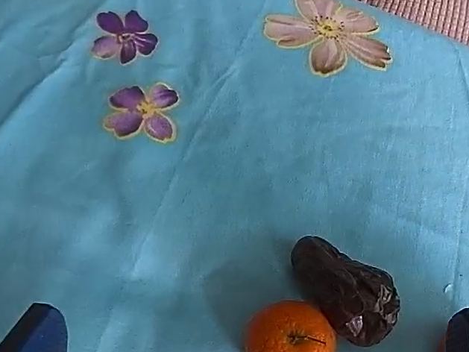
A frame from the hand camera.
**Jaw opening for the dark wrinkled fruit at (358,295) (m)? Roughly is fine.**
about 0.03 m

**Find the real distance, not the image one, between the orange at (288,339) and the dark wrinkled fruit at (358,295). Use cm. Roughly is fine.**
about 3 cm

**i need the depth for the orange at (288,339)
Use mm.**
about 171 mm

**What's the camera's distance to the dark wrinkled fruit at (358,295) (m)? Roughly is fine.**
about 0.18 m

